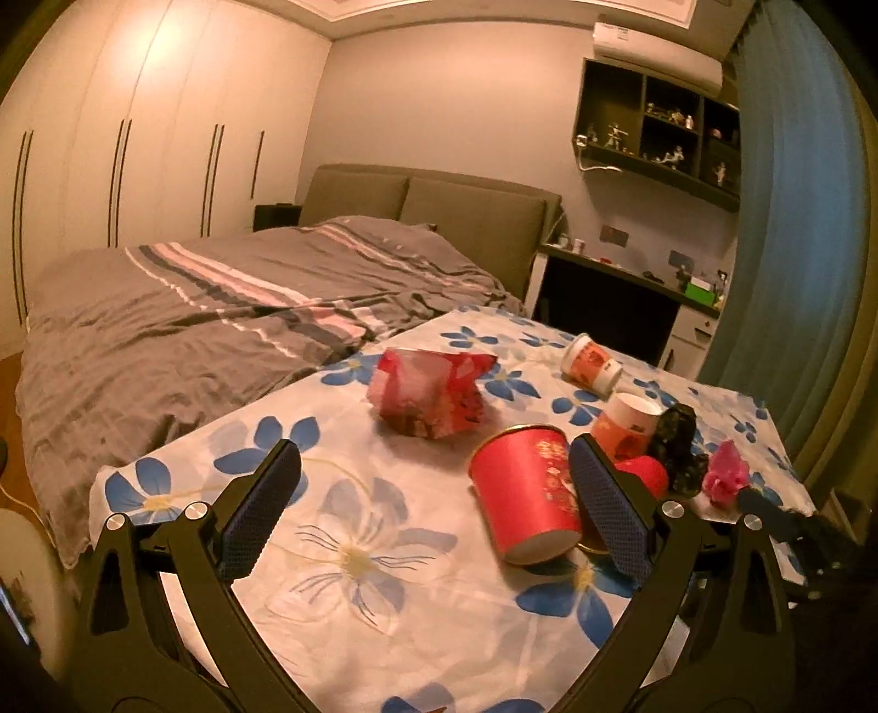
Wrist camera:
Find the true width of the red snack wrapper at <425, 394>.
approx. 0.105 m
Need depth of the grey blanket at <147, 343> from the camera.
approx. 0.508 m
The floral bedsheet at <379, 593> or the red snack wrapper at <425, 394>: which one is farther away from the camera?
the red snack wrapper
